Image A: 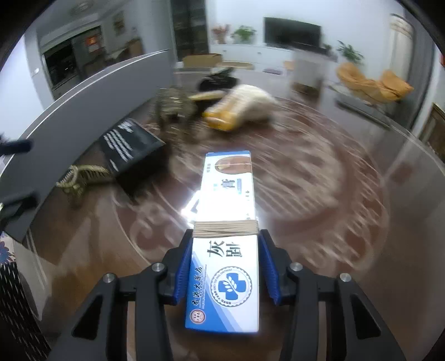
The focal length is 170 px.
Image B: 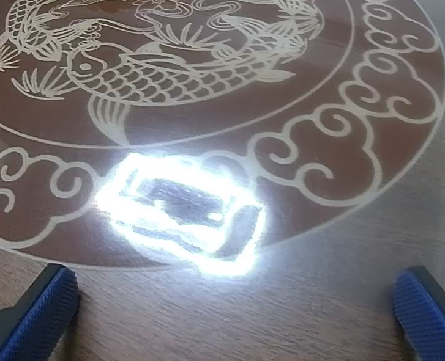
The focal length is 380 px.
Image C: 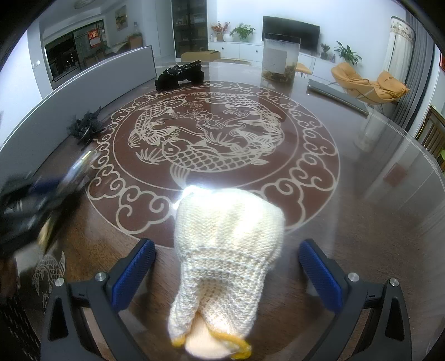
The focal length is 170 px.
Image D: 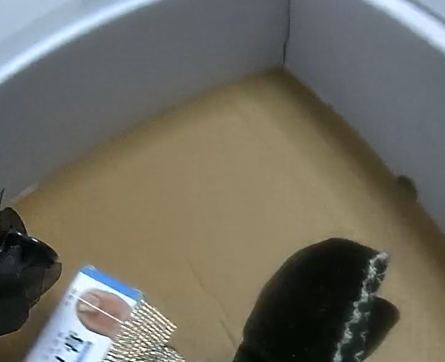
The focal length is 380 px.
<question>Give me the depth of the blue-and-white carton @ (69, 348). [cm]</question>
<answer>~16.7 cm</answer>
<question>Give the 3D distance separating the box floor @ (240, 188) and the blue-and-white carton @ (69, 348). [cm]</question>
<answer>~14.3 cm</answer>
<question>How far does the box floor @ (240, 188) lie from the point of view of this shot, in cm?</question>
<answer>~24.7 cm</answer>
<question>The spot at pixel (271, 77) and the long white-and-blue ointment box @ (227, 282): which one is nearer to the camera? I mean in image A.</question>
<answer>the long white-and-blue ointment box @ (227, 282)</answer>
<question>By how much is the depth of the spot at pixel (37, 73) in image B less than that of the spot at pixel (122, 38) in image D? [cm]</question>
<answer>3.3 cm</answer>
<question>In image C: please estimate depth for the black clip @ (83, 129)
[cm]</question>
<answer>~19.4 cm</answer>
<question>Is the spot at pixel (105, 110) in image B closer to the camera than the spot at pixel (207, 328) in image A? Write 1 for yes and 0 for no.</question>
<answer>0</answer>
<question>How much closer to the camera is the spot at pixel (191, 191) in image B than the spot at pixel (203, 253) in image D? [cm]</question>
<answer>8.0 cm</answer>
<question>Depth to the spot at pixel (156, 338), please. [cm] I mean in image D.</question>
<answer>~16.8 cm</answer>
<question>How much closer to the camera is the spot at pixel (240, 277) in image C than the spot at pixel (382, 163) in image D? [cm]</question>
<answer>16.6 cm</answer>
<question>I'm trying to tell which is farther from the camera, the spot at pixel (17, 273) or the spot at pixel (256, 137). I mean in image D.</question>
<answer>the spot at pixel (256, 137)</answer>
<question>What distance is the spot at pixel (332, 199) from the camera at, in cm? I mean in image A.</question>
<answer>~14.2 cm</answer>
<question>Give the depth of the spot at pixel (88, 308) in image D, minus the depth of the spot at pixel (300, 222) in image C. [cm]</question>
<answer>4.6 cm</answer>
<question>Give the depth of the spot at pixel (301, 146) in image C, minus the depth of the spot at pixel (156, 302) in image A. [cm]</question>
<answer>13.5 cm</answer>
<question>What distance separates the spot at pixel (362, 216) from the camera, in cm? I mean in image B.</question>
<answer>~13.4 cm</answer>
